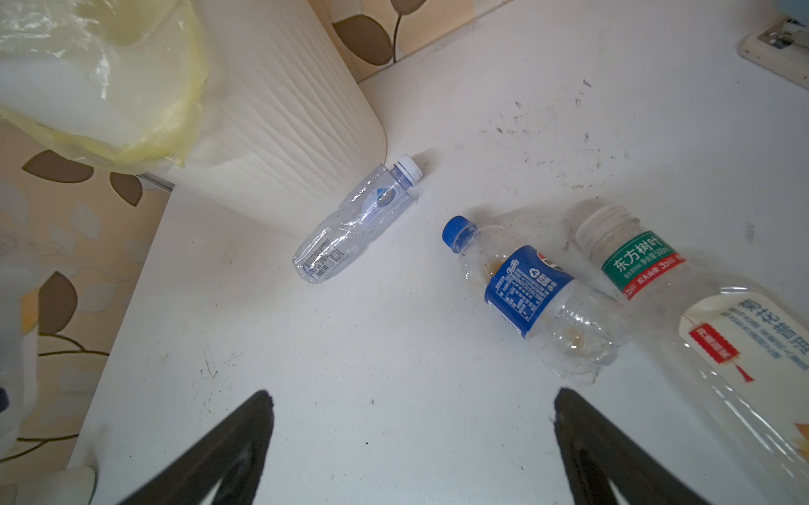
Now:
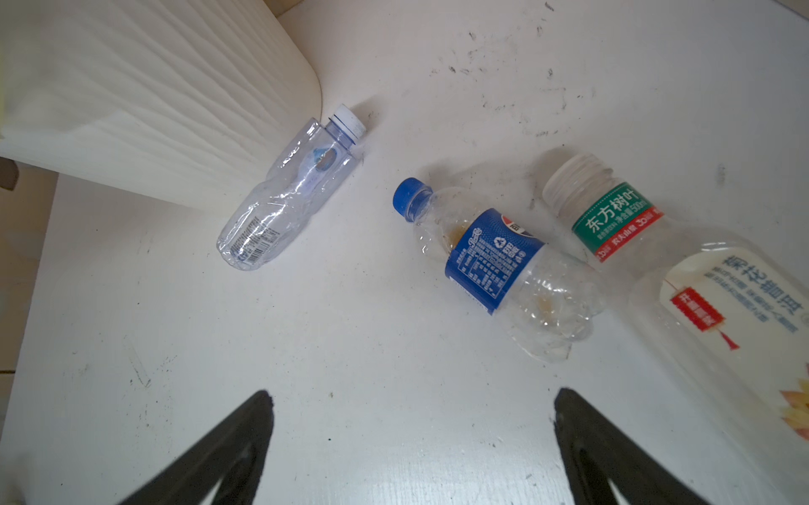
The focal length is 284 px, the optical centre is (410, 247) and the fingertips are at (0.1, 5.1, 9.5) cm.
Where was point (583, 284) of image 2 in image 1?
[610, 316]
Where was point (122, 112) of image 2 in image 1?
[253, 154]
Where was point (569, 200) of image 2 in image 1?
[599, 243]
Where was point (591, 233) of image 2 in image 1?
[618, 272]
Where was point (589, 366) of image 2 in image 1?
[614, 389]
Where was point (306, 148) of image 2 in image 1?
[372, 187]
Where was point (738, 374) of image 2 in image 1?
[753, 404]
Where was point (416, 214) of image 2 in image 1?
[462, 246]
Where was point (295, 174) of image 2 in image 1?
[360, 207]
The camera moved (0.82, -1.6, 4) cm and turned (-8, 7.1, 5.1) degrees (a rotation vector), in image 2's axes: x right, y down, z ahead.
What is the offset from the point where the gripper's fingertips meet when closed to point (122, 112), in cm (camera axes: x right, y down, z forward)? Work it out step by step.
Same point in image 1: (253, 154)
Lens distortion: small
Without the rotation = (253, 154) rotated by (8, -7.1, -5.1) degrees = (181, 116)
Shift in x = 181 - 122 = 59 px
Pixels from centre = 181 - 410 = -229 px
Depth = (focal length * move right - pixels from centre * move ahead) / shift = (284 * 0.82 - (-229) * 4) / 59 = (232.88 - (-916)) / 59 = 1148.88 / 59 = 19.5 cm
Right of the camera ~ -19.9 cm
Down from the camera ~ -8.7 cm
From the fingertips = (right, down, depth) - fingertips = (-19.9, -8.7, 19.5) - (0.1, 5.1, 9.5) = (-20.0, -13.8, 10.0) cm
Is that point where the fingertips would close? no
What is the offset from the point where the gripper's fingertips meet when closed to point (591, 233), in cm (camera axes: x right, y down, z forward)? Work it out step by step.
Same point in image 1: (618, 272)
Lens distortion: small
Without the rotation = (618, 272) rotated by (8, -7.1, -5.1) degrees = (568, 216)
Shift in x = 568 - 591 = -23 px
Pixels from centre = 568 - 410 = 158 px
Depth = (focal length * move right - pixels from centre * move ahead) / shift = (284 * 0.82 - 158 * 4) / (-23) = (232.88 - 632) / (-23) = -399.12 / (-23) = 17.4 cm
Right of the camera = (x - centre x) * depth / focal length = (591 - 410) * 17.4 / 284 = 11.1 cm
Down from the camera = (y - centre y) * depth / focal length = (233 - 247) * 17.4 / 284 = -0.9 cm
From the fingertips = (right, down, depth) - fingertips = (11.1, -0.9, 17.4) - (0.1, 5.1, 9.5) = (11.0, -6.0, 7.9) cm
Is that point where the fingertips would close? no
